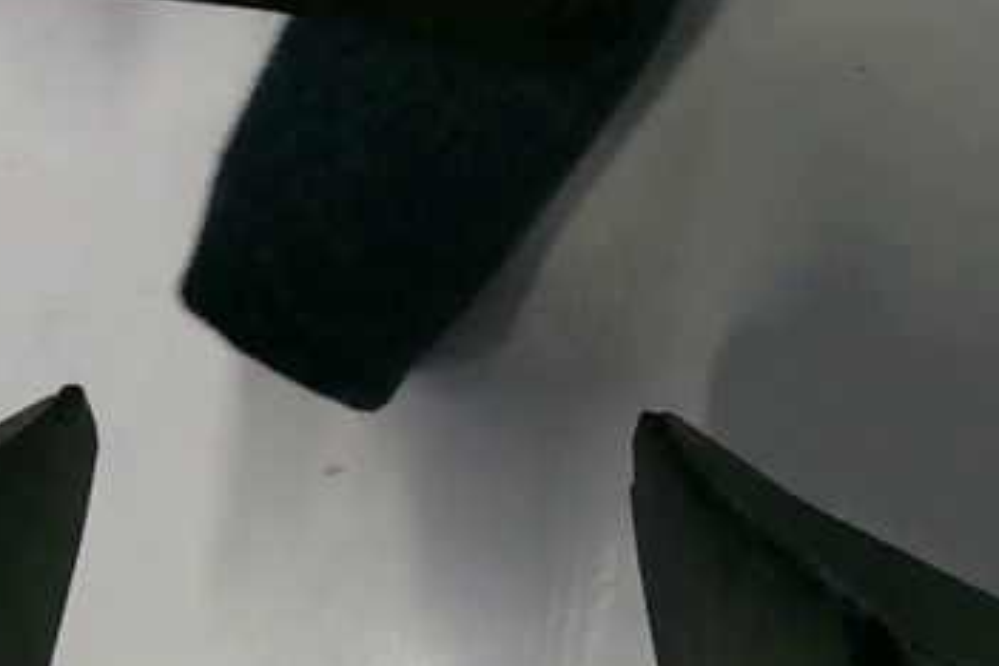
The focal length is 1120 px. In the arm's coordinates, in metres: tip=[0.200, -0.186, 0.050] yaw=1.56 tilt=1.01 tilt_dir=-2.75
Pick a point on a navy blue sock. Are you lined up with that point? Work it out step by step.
Navy blue sock: pixel (388, 169)
Spot straight below the gripper: (498, 409)
Error right in the image: about 0.001 m
Error up in the image: about 0.035 m
Image right, in the arm's axes = (cos(yaw), sin(yaw)) = (cos(1.56), sin(1.56)) = (0.011, 1.000)
Image up, in the arm's axes = (-sin(yaw), cos(yaw)) = (-1.000, 0.011)
Move = error right * image right + error up * image up = 0.001 * (0.011, 1.000) + 0.035 * (-1.000, 0.011) = (-0.035, 0.001) m
Target = tip + move = (0.200, -0.186) + (-0.035, 0.001) = (0.165, -0.185) m
Length of the move = sqrt((-0.035)^2 + 0.001^2) = 0.035 m
Lined up (within 0.02 m)? 0.035 >= 0.02, so no
